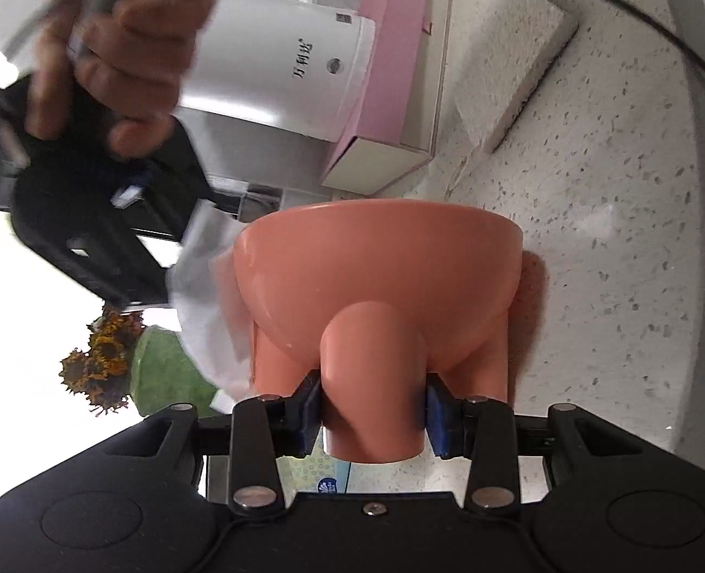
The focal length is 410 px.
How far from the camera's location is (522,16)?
7.00 inches

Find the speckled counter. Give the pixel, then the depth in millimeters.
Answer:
[610,250], 129 millimeters

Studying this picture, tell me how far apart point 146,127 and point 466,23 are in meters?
0.267

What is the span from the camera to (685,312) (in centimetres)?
9.3

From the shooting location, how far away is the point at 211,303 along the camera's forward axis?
0.606 feet

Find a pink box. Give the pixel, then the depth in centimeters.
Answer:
[397, 65], 30.6 centimeters

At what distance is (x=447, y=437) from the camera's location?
0.094 m

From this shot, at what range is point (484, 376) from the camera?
153 millimetres

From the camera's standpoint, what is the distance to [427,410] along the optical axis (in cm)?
11.8

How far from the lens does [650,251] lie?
0.109m

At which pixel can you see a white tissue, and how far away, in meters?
[207, 315], 0.184 meters

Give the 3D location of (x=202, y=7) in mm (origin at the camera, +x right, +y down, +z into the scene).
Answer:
(-65, -117, 134)

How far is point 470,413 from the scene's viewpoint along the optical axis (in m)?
0.095

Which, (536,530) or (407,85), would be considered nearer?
(536,530)

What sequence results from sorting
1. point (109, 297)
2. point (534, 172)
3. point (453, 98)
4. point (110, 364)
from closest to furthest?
point (109, 297) < point (534, 172) < point (453, 98) < point (110, 364)

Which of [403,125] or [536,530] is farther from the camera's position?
[403,125]

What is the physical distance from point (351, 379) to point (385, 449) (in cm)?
2.5

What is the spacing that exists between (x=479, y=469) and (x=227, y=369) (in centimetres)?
14.7

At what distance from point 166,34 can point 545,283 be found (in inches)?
7.59

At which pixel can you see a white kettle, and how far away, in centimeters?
(283, 60), 31.3 centimeters

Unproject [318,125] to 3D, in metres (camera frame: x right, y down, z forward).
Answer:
(-0.034, -0.153, 0.368)

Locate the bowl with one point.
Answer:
(376, 272)
